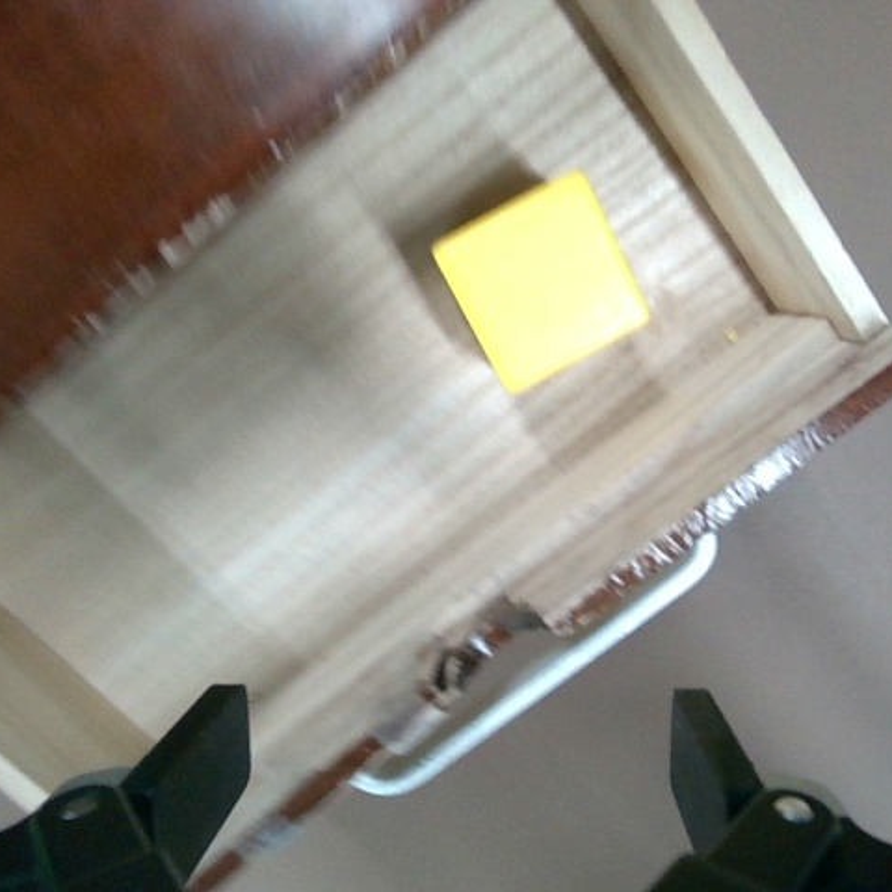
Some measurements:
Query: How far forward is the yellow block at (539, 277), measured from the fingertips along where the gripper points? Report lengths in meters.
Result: approximately 0.057m
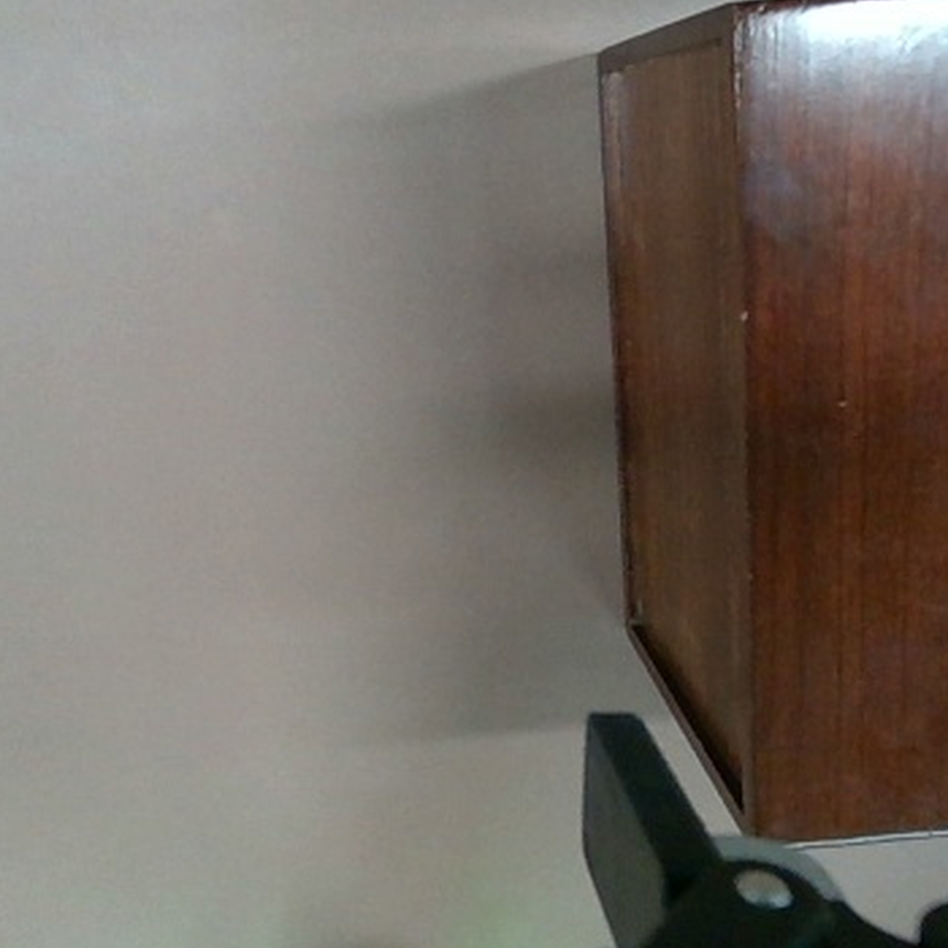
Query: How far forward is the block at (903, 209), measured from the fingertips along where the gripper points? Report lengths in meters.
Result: approximately 0.231m
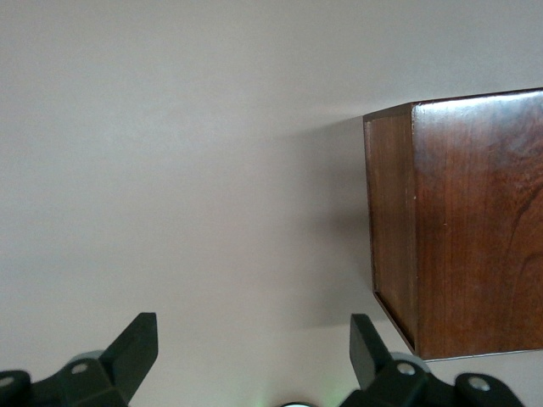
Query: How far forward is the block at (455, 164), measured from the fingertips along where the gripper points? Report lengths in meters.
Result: approximately 0.239m
